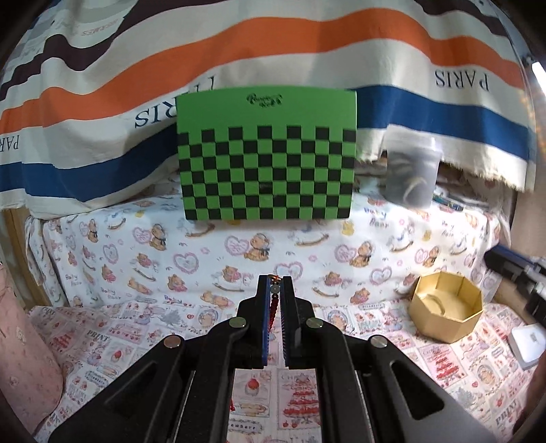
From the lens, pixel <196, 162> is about 184 mm away.
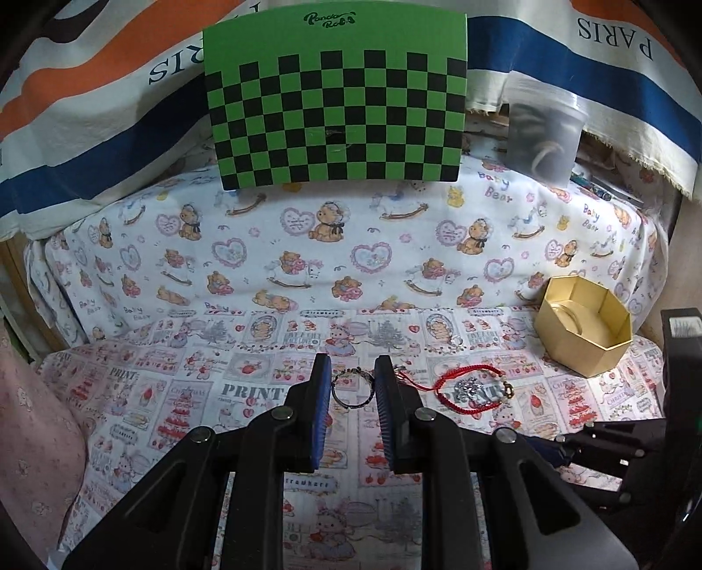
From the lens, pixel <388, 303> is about 273 mm away.
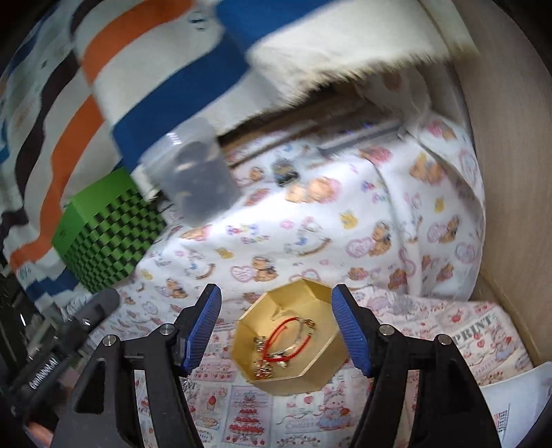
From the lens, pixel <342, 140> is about 190 mm away.
